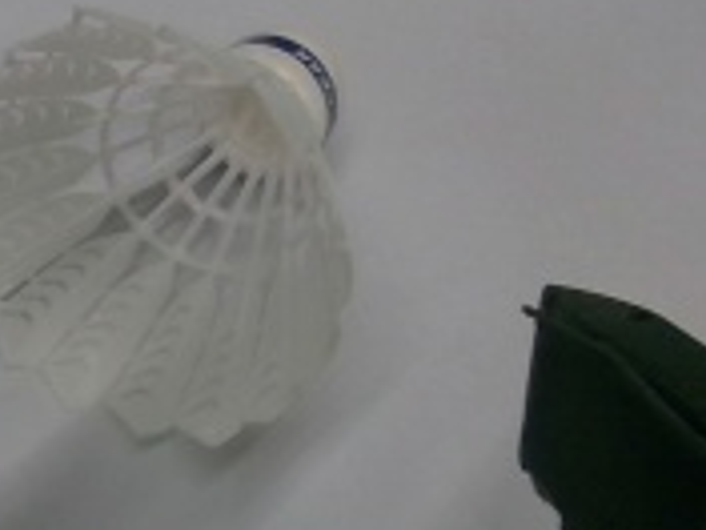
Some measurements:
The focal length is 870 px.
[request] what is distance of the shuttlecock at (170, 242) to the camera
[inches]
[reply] Approx. 6.2 in
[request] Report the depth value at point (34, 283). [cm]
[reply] Approx. 14.3 cm
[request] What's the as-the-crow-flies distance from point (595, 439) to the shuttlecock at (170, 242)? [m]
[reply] Approx. 0.092 m
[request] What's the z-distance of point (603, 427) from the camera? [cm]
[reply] Approx. 8.5 cm
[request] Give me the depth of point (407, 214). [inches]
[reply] Approx. 7.2 in
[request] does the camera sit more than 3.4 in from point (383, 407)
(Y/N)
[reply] Y
